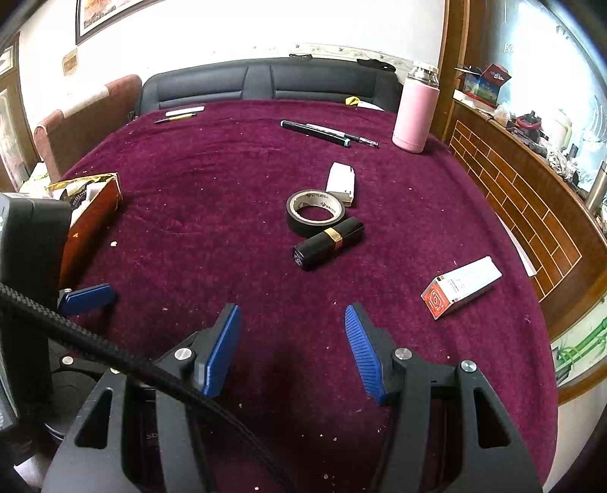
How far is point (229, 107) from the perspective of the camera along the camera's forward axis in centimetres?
52.0

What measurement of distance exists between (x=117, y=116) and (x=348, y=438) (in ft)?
6.227

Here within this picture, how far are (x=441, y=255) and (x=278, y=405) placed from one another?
0.681 feet

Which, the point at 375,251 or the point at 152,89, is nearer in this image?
the point at 375,251

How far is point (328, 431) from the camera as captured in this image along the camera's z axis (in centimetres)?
11.3

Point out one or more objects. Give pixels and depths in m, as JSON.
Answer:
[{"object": "pink flask", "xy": [414, 112], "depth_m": 0.319}, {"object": "black lipstick tube", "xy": [329, 237], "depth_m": 0.199}, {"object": "white box", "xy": [341, 183], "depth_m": 0.260}, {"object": "table", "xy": [213, 197], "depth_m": 0.261}, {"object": "red-ended carton", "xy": [460, 288], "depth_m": 0.153}, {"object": "black tape roll", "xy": [315, 212], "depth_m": 0.244}]

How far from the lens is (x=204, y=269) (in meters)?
0.193

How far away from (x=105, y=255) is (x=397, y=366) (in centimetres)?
27.7

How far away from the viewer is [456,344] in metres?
0.147

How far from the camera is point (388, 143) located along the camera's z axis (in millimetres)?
391

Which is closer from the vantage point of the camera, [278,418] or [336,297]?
[278,418]

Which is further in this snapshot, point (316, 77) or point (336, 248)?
point (316, 77)

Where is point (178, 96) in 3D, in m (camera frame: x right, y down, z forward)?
(-0.742, -1.000, 1.149)

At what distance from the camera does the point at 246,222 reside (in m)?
0.233

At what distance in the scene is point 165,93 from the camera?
1.132 m

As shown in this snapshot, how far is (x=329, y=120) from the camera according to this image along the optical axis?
0.451 m

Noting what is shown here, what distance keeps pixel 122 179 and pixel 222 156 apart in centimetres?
17.8

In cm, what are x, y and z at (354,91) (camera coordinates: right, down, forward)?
(37.7, -95.3, 114.6)
